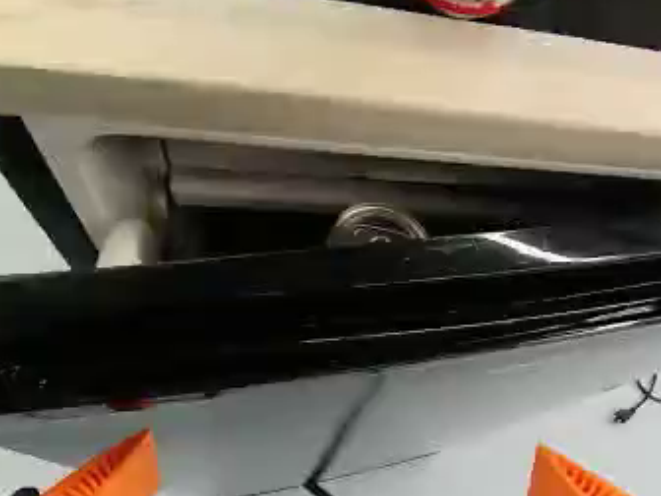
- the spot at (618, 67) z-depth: 22.2 cm
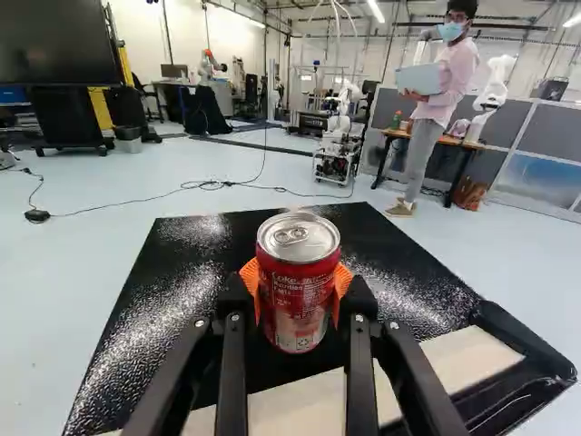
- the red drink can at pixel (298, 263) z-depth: 13.0 cm
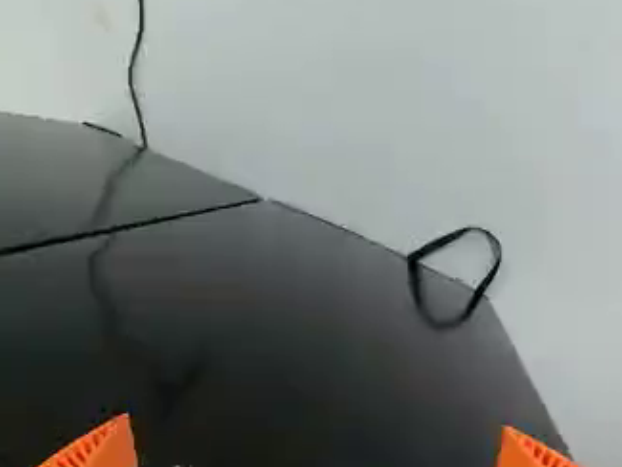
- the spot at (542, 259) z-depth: 84.7 cm
